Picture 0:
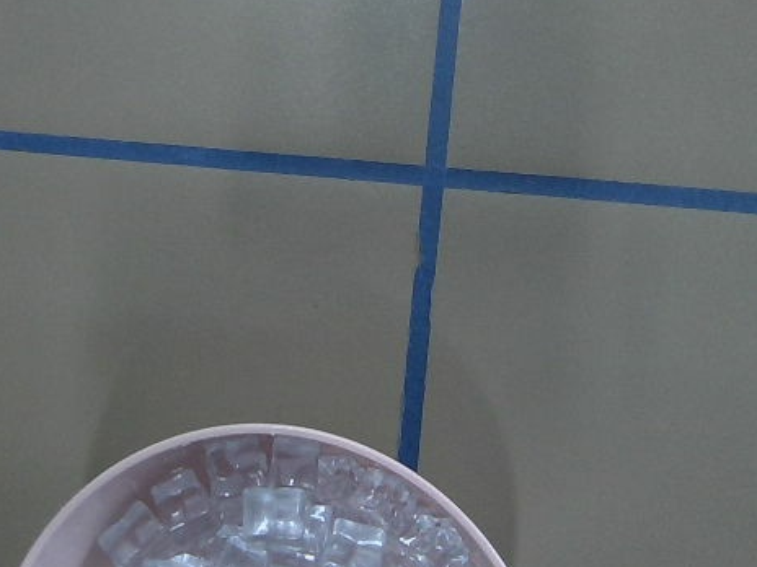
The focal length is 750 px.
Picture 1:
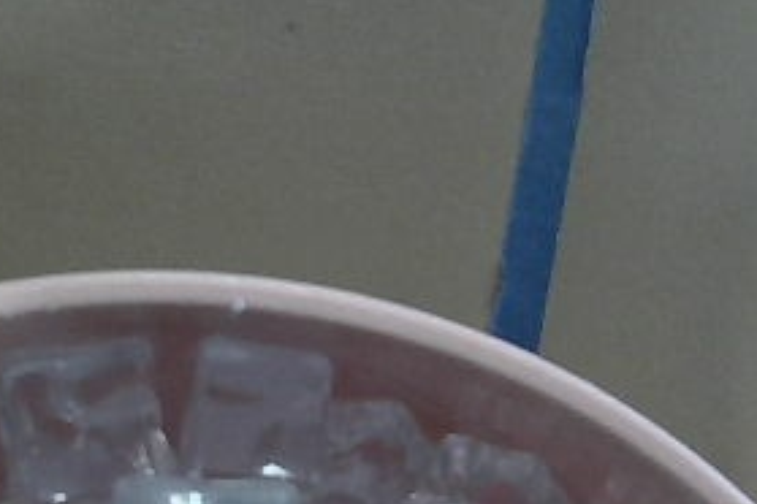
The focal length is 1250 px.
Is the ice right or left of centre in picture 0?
Left.
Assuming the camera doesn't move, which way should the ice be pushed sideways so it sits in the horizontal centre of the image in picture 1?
Right.
